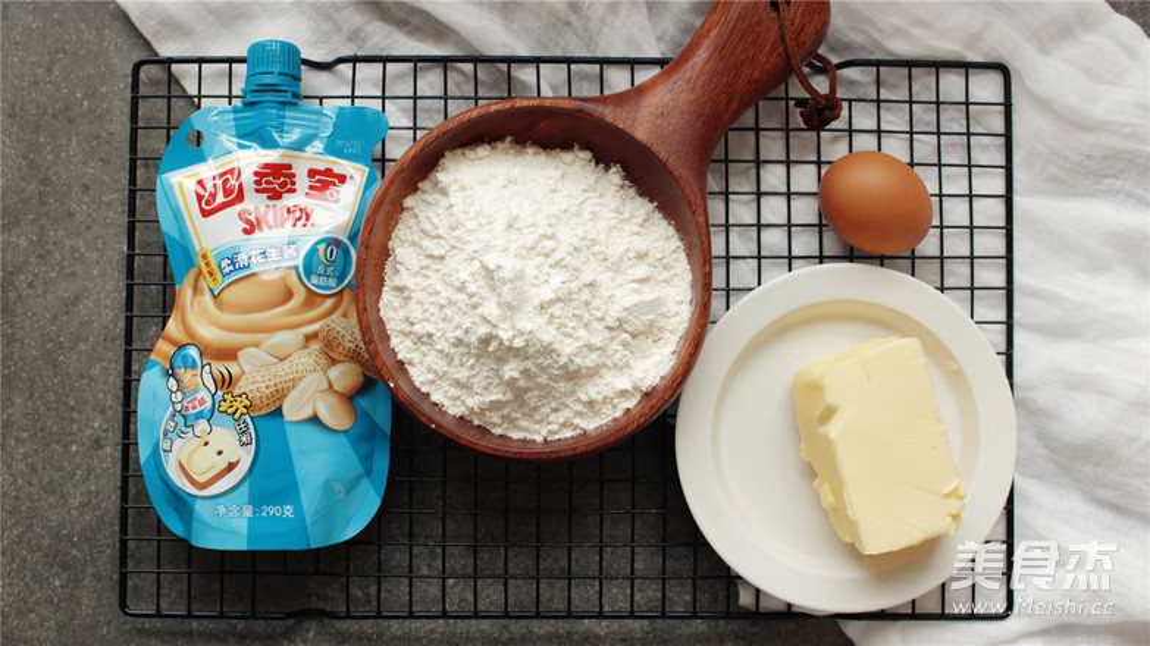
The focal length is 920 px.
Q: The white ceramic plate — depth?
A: 42.6 cm
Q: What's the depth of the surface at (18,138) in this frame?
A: 45.2 cm
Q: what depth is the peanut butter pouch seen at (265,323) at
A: 41.0 cm
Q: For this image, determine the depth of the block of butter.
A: 39.4 cm
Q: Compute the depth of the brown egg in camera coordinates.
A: 39.6 cm
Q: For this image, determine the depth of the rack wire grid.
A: 43.1 cm
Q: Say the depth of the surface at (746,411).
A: 42.5 cm
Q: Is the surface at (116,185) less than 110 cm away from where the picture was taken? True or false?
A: true
